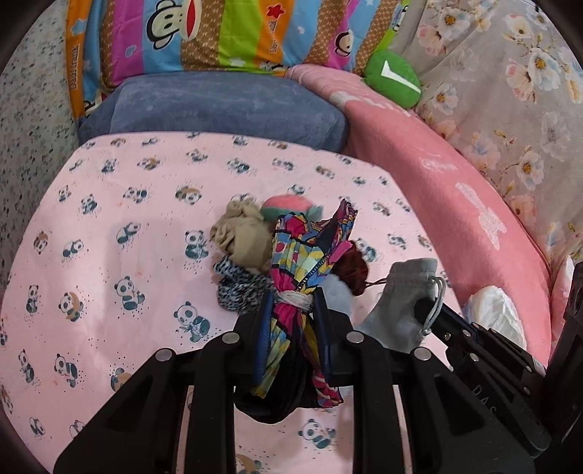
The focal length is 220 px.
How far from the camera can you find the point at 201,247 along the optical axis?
22.3cm

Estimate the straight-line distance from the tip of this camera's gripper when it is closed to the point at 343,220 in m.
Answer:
0.06

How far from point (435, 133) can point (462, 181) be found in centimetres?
50.7

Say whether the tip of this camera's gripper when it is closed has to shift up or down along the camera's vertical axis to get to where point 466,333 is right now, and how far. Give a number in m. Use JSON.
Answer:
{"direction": "down", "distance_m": 0.026}

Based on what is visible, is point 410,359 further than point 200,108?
No

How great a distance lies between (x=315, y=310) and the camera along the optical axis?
0.10 meters

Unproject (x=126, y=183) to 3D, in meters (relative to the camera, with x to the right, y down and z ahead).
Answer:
(-0.230, -0.074, 0.242)

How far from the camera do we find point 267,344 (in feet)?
0.27

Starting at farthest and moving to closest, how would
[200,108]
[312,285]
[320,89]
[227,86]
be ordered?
[320,89]
[227,86]
[200,108]
[312,285]

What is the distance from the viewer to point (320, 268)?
0.409 ft

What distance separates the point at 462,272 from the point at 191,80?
95.7cm

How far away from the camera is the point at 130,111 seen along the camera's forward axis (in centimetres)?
35.7

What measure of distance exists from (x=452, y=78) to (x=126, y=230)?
1.39 meters

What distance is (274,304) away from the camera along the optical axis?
0.11 meters

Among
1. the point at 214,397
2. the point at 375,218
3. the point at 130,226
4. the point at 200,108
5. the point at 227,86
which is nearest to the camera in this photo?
the point at 214,397

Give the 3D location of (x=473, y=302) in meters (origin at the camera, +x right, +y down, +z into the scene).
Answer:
(0.331, 0.120, 0.299)

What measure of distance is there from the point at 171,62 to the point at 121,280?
76.7 cm

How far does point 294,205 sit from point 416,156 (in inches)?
18.91

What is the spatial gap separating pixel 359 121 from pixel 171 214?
633mm

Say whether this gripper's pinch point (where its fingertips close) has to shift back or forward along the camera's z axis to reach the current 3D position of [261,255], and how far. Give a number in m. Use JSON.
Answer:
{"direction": "forward", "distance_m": 0.046}

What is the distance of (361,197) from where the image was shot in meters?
0.37

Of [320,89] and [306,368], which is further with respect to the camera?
[320,89]

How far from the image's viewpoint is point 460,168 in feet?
2.13

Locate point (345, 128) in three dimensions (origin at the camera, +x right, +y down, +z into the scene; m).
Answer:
(0.180, -0.370, 0.689)

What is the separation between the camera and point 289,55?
2.378 feet

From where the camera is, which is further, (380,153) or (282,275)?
(380,153)

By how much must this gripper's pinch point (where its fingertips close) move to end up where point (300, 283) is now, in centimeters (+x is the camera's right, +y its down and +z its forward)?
(0.4, -1.0, -1.4)
